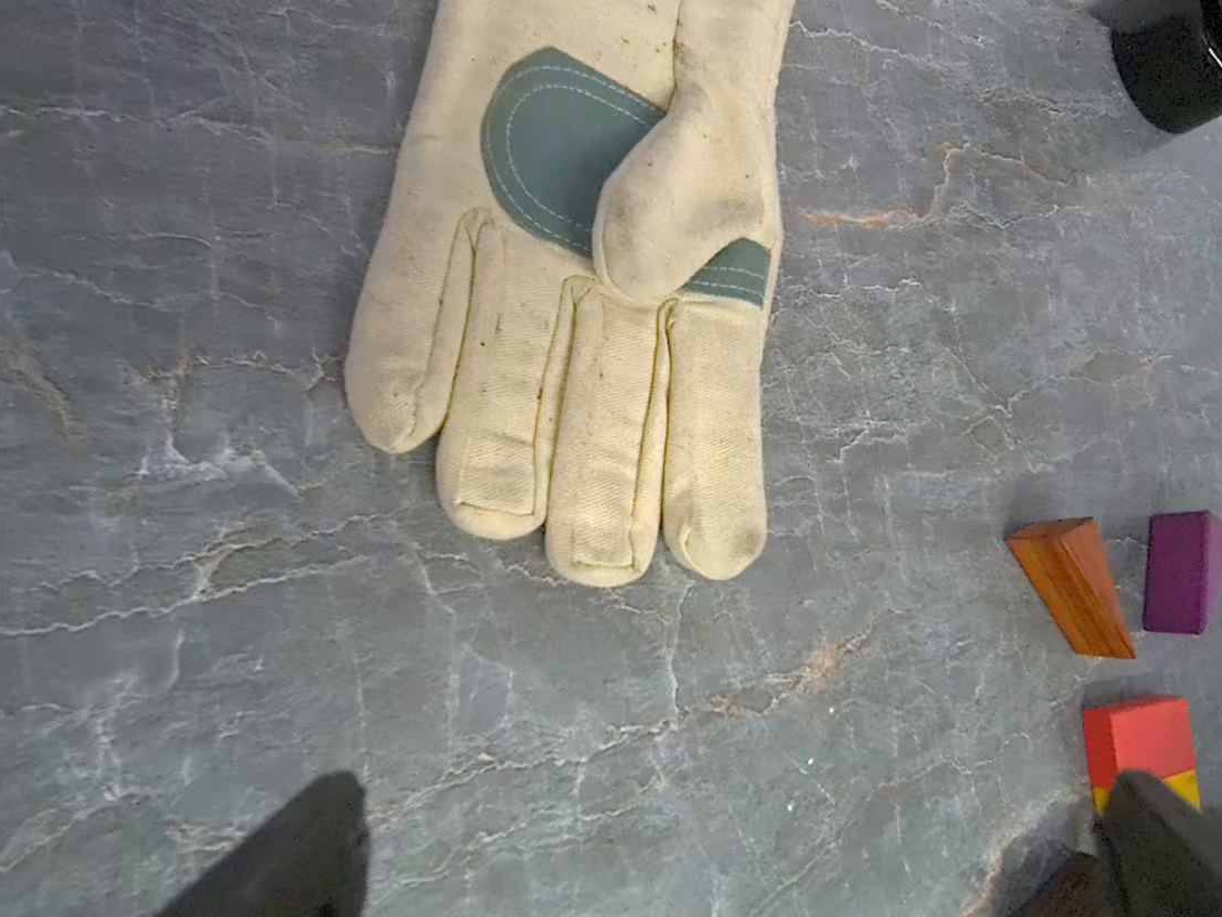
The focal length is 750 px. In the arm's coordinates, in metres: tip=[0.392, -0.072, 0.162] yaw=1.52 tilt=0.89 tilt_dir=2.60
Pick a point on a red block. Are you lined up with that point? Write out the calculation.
Red block: pixel (1136, 731)
Where the gripper would land, going straight down: (463, 710)
Gap right in the picture ≈ 0.292 m
Gap up in the picture ≈ -0.021 m
Picture right, in the arm's axes = (cos(yaw), sin(yaw)) = (cos(1.52), sin(1.52)) = (0.051, 0.999)
Picture up, in the arm's axes = (-sin(yaw), cos(yaw)) = (-0.999, 0.051)
Move = gap right * picture right + gap up * picture up = 0.292 * (0.051, 0.999) + (-0.021) * (-0.999, 0.051) = (0.036, 0.291) m
Target = tip + move = (0.392, -0.072) + (0.036, 0.291) = (0.428, 0.219) m
Distance to move = sqrt(0.036^2 + 0.291^2) = 0.293 m
Lined up (within 0.02 m)? 0.293 >= 0.02, so no
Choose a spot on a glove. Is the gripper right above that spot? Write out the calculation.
Glove: pixel (572, 268)
Where the gripper would land, going straight down: (463, 710)
Gap right in the picture ≈ 0.021 m
Gap up in the picture ≈ 0.128 m
Picture right, in the arm's axes = (cos(yaw), sin(yaw)) = (cos(1.52), sin(1.52)) = (0.051, 0.999)
Picture up, in the arm's axes = (-sin(yaw), cos(yaw)) = (-0.999, 0.051)
Move = gap right * picture right + gap up * picture up = 0.021 * (0.051, 0.999) + 0.128 * (-0.999, 0.051) = (-0.127, 0.028) m
Target = tip + move = (0.392, -0.072) + (-0.127, 0.028) = (0.265, -0.044) m
Distance to move = sqrt((-0.127)^2 + 0.028^2) = 0.130 m
Lined up (within 0.02 m)? 0.130 >= 0.02, so no
